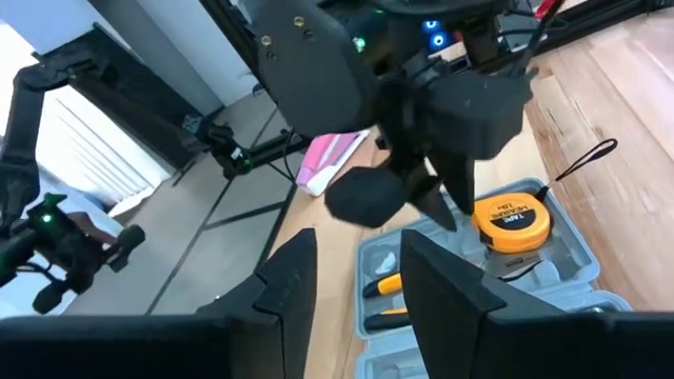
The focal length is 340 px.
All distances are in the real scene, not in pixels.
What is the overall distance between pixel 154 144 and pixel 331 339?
4396mm

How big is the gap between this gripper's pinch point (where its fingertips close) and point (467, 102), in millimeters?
146

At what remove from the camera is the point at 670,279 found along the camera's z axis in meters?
0.238

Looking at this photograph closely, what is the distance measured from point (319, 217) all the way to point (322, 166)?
0.098 m

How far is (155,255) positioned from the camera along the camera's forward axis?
3097 mm

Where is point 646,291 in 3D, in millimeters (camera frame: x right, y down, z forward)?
(220, 74, 240)

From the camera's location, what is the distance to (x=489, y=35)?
1.688 ft

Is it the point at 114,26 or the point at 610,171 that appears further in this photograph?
the point at 114,26

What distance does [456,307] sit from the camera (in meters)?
0.068

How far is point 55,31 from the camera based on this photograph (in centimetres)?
350.7

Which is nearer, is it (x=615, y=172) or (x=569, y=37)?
(x=615, y=172)

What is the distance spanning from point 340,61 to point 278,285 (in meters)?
0.133

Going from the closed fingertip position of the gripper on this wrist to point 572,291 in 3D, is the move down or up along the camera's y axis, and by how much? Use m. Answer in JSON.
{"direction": "down", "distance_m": 0.057}

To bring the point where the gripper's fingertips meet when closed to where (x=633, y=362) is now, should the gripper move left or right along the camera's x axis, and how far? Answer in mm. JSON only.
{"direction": "right", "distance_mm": 23}

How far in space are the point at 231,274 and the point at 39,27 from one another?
11.165 ft

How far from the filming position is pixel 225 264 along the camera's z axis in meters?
2.309

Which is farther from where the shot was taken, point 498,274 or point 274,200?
point 274,200

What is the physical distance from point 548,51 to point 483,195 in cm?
30.9

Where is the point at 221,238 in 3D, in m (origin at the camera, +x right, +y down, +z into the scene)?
(-0.871, 0.393, 2.617)

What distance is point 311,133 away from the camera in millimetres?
202

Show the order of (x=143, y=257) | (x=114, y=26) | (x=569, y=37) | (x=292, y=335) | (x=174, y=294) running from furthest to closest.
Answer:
(x=114, y=26) > (x=143, y=257) > (x=174, y=294) > (x=569, y=37) > (x=292, y=335)

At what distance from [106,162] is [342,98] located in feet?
15.568

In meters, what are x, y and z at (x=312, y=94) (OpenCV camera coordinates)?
(-0.013, -0.051, 0.188)

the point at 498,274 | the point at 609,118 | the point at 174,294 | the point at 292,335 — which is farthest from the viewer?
the point at 174,294

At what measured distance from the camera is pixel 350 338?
0.347m

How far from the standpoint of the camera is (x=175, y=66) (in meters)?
4.601

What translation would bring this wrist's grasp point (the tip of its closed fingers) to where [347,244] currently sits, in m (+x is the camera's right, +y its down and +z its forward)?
(0.005, 0.058, 0.346)
